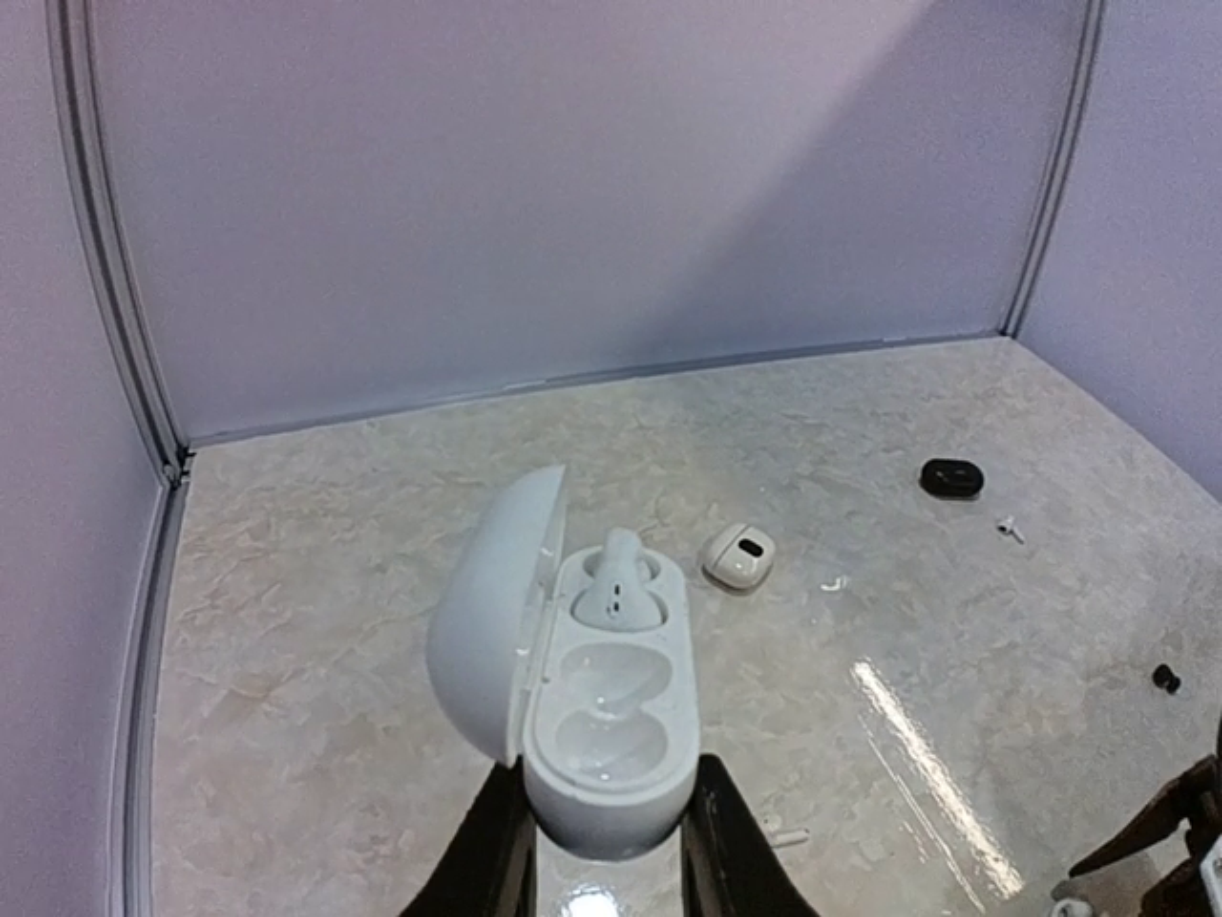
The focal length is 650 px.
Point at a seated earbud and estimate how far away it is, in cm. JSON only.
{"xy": [621, 574], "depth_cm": 10.3}
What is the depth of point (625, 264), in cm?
64.5
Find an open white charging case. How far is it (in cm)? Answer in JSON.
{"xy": [596, 688], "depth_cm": 8.5}
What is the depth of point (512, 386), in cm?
67.6
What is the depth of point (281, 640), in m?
0.388
